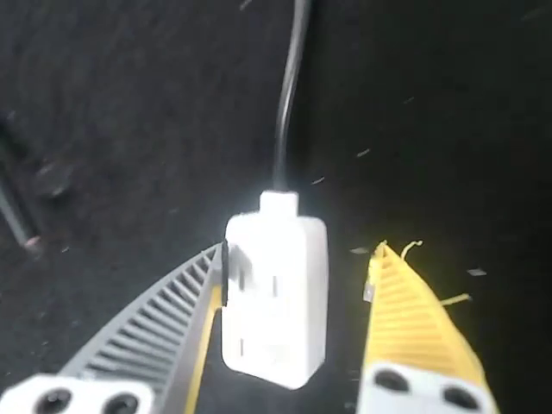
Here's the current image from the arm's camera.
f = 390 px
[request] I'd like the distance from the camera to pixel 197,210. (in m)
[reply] The camera is 0.135 m from pixel 197,210.
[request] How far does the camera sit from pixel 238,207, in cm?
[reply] That's 13.3 cm.
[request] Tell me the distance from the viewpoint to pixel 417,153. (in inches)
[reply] The depth is 5.0 in.
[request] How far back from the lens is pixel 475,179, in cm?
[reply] Close to 12.7 cm.
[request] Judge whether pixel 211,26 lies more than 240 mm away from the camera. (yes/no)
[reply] No
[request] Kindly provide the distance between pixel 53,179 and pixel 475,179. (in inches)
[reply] Close to 5.5 in.
